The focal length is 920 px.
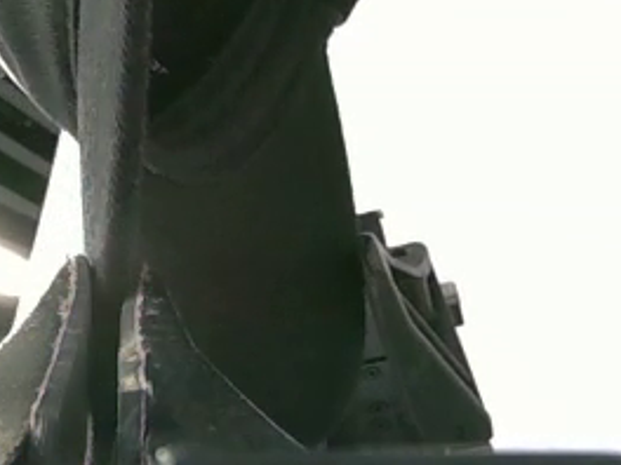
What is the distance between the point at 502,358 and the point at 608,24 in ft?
1.091

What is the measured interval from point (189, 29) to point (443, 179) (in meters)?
0.705

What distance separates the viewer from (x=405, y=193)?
934 millimetres

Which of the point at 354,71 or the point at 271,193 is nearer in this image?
the point at 271,193

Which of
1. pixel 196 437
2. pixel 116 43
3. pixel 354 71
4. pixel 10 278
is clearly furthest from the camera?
pixel 10 278

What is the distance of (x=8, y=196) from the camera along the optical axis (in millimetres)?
2852

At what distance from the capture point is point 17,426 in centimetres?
8.3

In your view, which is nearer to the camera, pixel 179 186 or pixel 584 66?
pixel 179 186

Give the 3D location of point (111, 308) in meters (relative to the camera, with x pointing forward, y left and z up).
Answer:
(0.136, 0.030, -0.011)

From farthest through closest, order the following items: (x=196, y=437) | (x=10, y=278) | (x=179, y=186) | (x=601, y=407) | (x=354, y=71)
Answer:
(x=10, y=278) → (x=354, y=71) → (x=601, y=407) → (x=179, y=186) → (x=196, y=437)

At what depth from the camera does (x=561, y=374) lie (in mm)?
865

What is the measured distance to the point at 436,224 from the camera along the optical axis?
920 mm

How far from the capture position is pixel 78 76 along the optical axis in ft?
0.539

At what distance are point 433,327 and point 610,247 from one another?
58.6 cm

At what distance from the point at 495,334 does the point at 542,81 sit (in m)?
0.248

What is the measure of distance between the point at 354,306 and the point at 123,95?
0.488 feet

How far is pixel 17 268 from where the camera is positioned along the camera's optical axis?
2925mm

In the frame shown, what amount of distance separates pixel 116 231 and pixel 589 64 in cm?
84.6

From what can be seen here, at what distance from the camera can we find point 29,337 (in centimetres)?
10.9

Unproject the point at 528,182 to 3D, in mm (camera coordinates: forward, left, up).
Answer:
(907, -200, 49)

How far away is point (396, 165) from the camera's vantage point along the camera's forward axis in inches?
37.07

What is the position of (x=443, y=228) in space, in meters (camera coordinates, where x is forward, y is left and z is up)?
(0.917, -0.123, 0.005)

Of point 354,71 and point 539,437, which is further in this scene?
point 354,71
